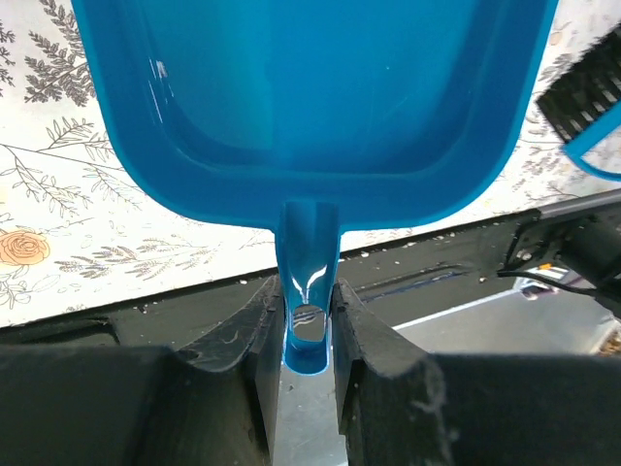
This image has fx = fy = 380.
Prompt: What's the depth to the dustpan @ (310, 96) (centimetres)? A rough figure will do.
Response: 12 cm

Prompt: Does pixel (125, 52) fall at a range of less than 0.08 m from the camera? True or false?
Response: false

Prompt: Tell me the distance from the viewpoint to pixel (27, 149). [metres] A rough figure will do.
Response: 0.20 m

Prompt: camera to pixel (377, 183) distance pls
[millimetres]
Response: 125 mm

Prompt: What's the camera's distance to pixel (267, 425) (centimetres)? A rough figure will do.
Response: 8 cm

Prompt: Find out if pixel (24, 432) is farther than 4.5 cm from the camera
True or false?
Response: false

